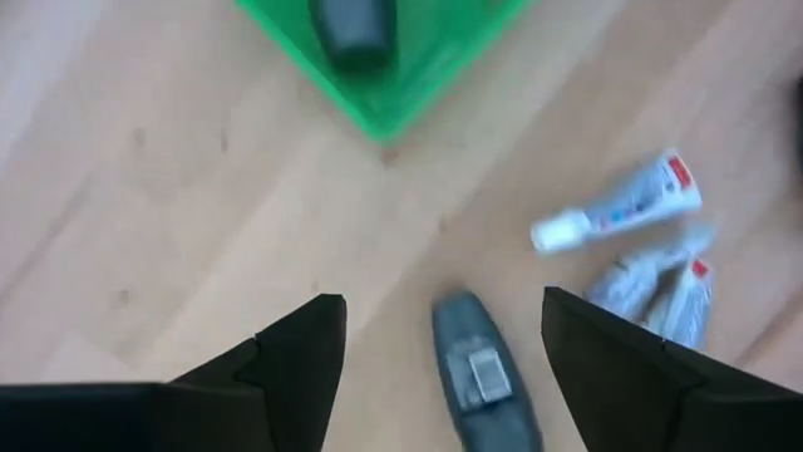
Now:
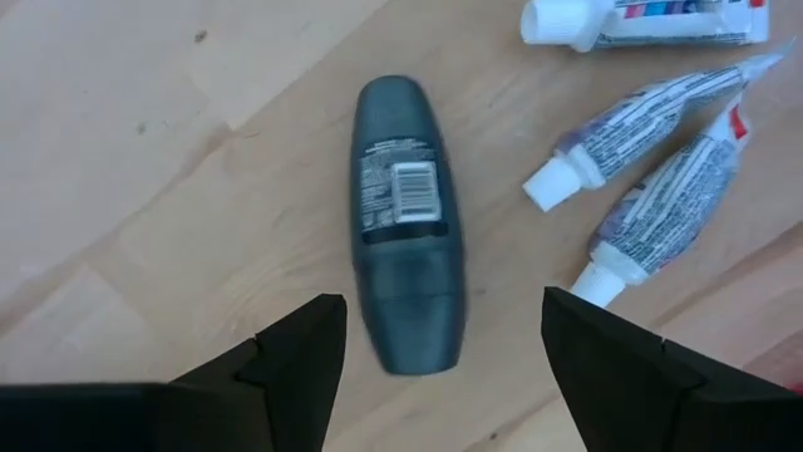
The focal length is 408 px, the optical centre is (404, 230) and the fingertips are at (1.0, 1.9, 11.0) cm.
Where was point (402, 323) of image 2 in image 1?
out of view
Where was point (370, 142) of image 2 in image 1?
[449, 343]
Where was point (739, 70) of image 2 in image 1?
[687, 250]
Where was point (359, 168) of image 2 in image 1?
[445, 360]
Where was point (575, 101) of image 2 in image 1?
[579, 273]
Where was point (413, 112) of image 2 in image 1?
[473, 314]
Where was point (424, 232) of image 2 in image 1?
[501, 401]
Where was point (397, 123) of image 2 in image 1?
[463, 324]
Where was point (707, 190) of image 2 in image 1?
[692, 320]
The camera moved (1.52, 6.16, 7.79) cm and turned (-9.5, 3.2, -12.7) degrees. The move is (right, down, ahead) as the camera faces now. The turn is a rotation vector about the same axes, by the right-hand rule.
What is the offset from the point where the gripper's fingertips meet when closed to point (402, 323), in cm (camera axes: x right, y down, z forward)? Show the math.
In image 1: out of view, so can't triangulate
Depth by eye ≈ 15.6 cm
Right of the camera = (x − centre x) × depth / focal length = (402 − 404) × 15.6 / 408 = -0.1 cm
Down from the camera = (y − centre y) × depth / focal length = (323 − 230) × 15.6 / 408 = 3.6 cm
From the fingertips = (right, down, depth) − fingertips = (-0.1, 3.6, 15.6) − (1.0, 1.9, 11.0) = (-1.1, 1.7, 4.6) cm
Between the fingers? no
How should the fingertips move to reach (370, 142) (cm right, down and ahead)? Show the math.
In image 1: (449, 343)
Lens distortion: small
With the camera's turn undone = (449, 343) rotated by (9.5, -3.2, 12.7) degrees = (407, 277)
Parallax in y = 277 − 142 = 135 px
Pixels from centre = 277 − 230 = 47 px
Depth = (focal length × move down − pixels from centre × move ahead) / parallax = (408 × 6.16 − 47 × 7.79) / 135 = (2513.28 − 366.13) / 135 = 2147.15 / 135 = 15.9 cm
Right of the camera = (x − centre x) × depth / focal length = (370 − 404) × 15.9 / 408 = -1.3 cm
Down from the camera = (y − centre y) × depth / focal length = (142 − 230) × 15.9 / 408 = -3.4 cm
From the fingertips = (right, down, depth) − fingertips = (-1.3, -3.4, 15.9) − (1.0, 1.9, 11.0) = (-2.3, -5.3, 4.9) cm
Between the fingers? no
